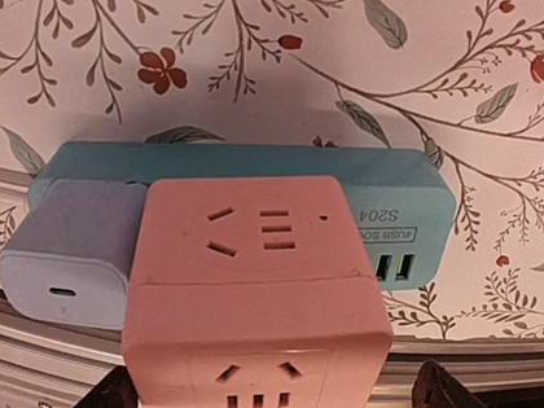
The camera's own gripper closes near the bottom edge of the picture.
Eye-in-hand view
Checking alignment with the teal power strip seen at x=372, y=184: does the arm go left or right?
Right
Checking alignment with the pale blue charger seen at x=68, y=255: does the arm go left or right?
Left
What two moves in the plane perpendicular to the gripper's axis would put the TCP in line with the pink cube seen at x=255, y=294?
Left by 0.4 centimeters, up by 2.0 centimeters
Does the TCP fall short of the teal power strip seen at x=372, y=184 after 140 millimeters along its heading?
No
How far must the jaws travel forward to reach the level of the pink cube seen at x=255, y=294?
1.2 centimeters
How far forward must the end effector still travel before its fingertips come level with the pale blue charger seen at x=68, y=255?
2.4 centimeters
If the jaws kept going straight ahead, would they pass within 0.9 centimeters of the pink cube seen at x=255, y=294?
No
